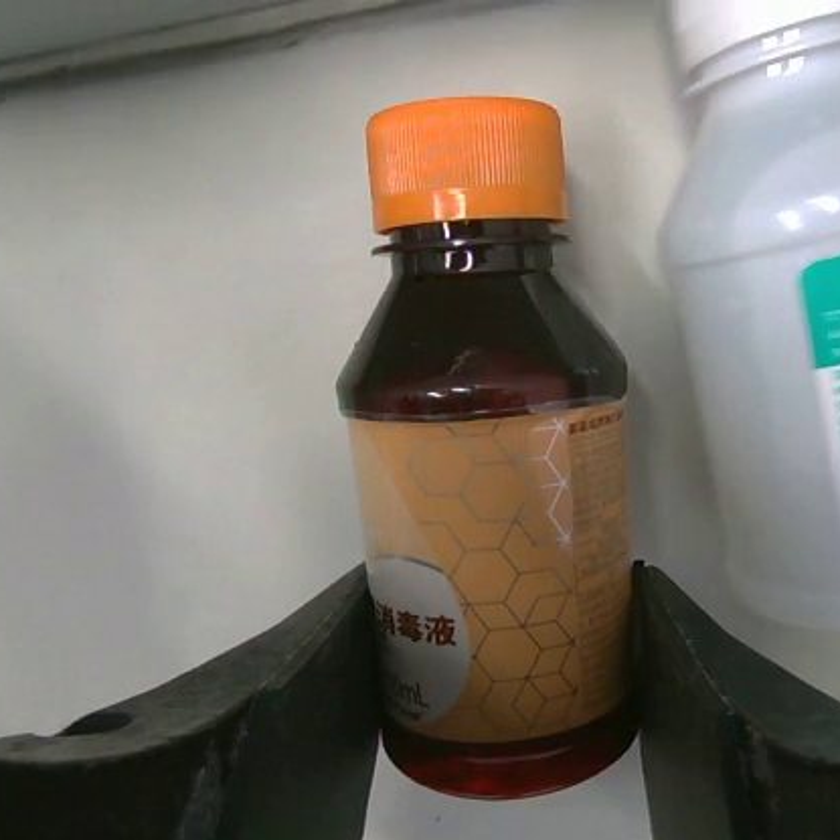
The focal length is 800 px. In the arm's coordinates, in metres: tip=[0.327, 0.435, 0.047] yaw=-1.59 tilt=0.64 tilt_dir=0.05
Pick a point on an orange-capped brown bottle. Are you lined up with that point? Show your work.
Orange-capped brown bottle: pixel (480, 383)
Where the gripper would land if lowered vertically: (512, 580)
Offset right in the picture: about -0.001 m
Offset up in the picture: about 0.041 m
Picture right, in the arm's axes = (cos(yaw), sin(yaw)) = (cos(-1.59), sin(-1.59)) = (-0.019, -1.000)
Picture up, in the arm's axes = (-sin(yaw), cos(yaw)) = (1.000, -0.019)
Move = offset right * picture right + offset up * picture up = -0.001 * (-0.019, -1.000) + 0.041 * (1.000, -0.019) = (0.041, 0.000) m
New position = tip + move = (0.327, 0.435) + (0.041, 0.000) = (0.368, 0.435) m
Distance to move = sqrt(0.041^2 + 0.000^2) = 0.041 m
Lined up (within 0.02 m)? 0.041 >= 0.02, so no
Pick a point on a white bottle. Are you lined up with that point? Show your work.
White bottle: pixel (822, 252)
Where the gripper would land if lowered vertically: (512, 580)
Offset right in the picture: about 0.044 m
Offset up in the picture: about 0.058 m
Picture right, in the arm's axes = (cos(yaw), sin(yaw)) = (cos(-1.59), sin(-1.59)) = (-0.019, -1.000)
Picture up, in the arm's axes = (-sin(yaw), cos(yaw)) = (1.000, -0.019)
Move = offset right * picture right + offset up * picture up = 0.044 * (-0.019, -1.000) + 0.058 * (1.000, -0.019) = (0.057, -0.045) m
New position = tip + move = (0.327, 0.435) + (0.057, -0.045) = (0.384, 0.390) m
Distance to move = sqrt(0.057^2 + (-0.045)^2) = 0.073 m
Lined up (within 0.02 m)? 0.073 >= 0.02, so no
